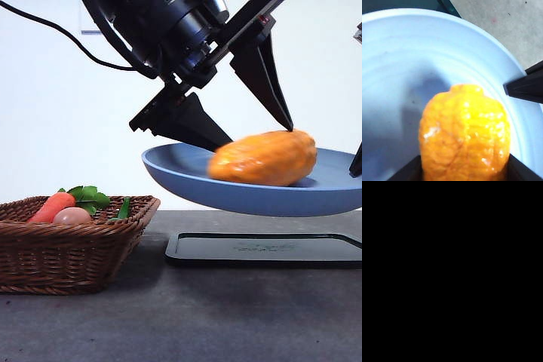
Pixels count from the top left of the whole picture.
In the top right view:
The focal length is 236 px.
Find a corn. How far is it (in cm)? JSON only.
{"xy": [463, 151], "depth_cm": 9.5}
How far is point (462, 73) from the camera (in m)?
0.179
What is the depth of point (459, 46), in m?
0.169
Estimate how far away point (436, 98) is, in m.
0.106
